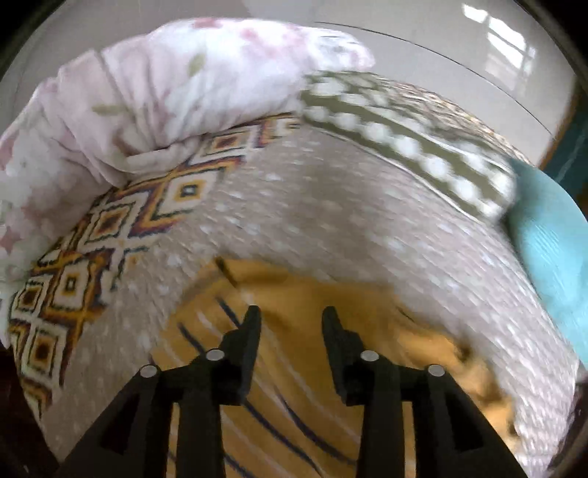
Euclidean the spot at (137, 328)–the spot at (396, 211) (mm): 346
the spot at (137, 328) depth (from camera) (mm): 187
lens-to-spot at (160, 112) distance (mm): 231
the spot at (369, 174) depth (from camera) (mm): 315
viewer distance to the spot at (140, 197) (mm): 291
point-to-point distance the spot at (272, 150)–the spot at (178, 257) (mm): 226
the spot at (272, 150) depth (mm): 342
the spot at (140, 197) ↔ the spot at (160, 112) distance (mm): 135
